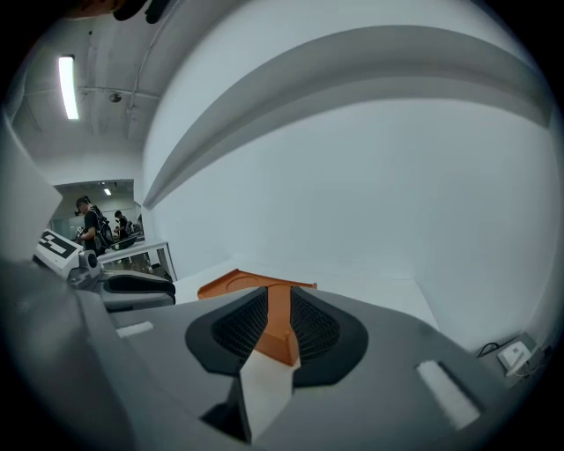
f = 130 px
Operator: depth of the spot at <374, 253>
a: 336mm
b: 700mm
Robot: a
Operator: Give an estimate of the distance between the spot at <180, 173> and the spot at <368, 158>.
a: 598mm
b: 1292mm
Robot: b
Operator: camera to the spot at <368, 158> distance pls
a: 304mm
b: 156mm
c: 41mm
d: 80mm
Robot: a
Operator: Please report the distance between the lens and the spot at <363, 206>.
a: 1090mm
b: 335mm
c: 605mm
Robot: b
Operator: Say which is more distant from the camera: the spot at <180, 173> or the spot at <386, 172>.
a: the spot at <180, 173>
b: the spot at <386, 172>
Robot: a
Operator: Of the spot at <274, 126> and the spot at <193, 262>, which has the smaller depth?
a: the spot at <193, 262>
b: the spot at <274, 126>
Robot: b
